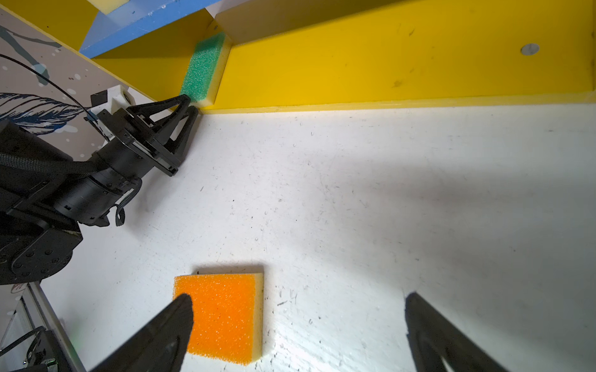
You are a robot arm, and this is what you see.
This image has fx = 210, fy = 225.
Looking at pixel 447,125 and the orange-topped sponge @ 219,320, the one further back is the orange-topped sponge @ 219,320.
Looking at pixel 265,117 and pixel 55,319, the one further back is pixel 55,319.
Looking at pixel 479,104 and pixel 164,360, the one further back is pixel 479,104.
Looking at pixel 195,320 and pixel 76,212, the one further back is pixel 76,212.
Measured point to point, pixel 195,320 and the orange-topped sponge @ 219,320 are 3.5 cm apart.
